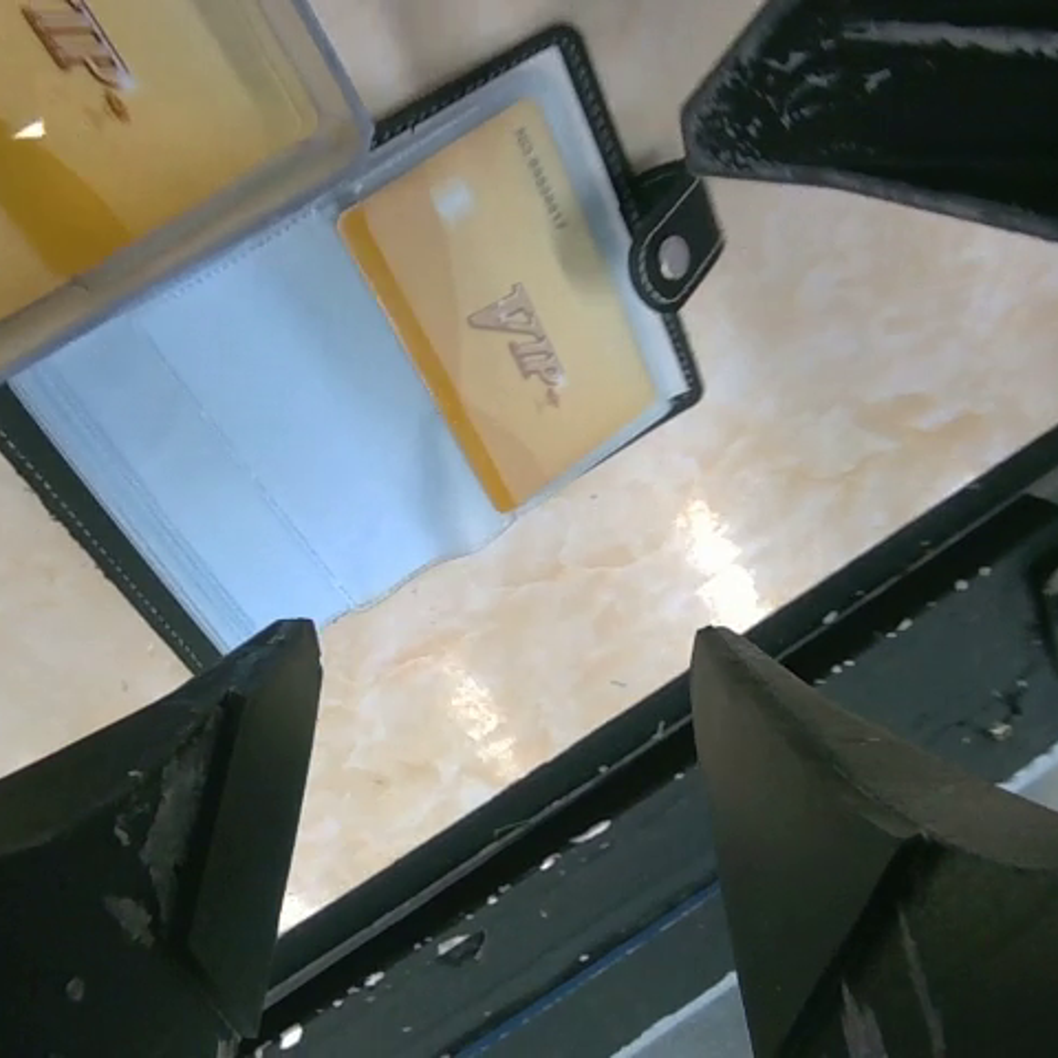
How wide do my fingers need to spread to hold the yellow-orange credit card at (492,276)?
5.4 centimetres.
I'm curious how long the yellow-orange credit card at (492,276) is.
8.5 centimetres.
